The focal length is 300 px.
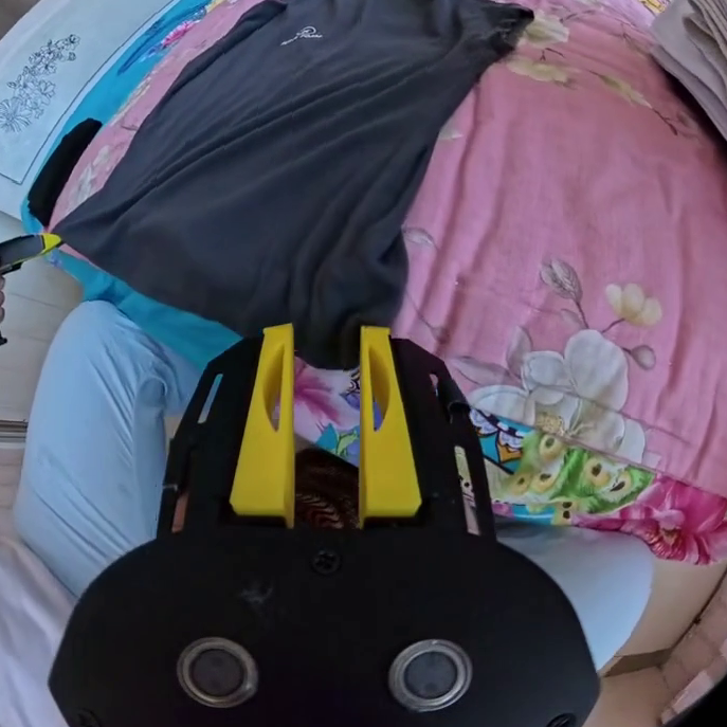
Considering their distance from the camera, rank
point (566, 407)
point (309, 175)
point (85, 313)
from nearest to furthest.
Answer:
1. point (566, 407)
2. point (309, 175)
3. point (85, 313)

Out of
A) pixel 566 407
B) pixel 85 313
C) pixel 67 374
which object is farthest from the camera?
pixel 85 313

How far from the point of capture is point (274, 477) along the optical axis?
0.07 m

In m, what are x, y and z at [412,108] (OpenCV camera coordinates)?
(0.046, -0.202, 0.183)

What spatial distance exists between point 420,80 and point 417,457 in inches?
11.45

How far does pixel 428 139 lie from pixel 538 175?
0.279 ft

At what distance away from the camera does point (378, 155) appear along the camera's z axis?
185 mm

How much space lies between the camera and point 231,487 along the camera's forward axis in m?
0.06

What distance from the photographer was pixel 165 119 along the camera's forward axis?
252 mm

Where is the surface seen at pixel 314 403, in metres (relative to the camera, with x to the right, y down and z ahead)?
(-0.038, 0.032, 0.232)

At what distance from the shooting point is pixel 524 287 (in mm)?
159

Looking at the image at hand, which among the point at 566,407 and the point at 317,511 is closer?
the point at 566,407

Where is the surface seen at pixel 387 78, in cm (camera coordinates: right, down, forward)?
(3.0, -25.1, 18.8)

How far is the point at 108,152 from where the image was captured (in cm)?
29.7

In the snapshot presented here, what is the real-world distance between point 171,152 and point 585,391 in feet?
1.44

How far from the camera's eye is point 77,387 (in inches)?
9.32

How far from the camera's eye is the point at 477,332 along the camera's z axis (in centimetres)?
16.7

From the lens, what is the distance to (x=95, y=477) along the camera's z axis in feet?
0.68

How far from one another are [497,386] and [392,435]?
116 millimetres

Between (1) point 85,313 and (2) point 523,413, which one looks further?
(1) point 85,313

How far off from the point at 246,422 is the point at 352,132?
22.6cm

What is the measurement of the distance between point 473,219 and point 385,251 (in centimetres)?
6.3

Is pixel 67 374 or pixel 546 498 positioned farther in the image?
pixel 67 374
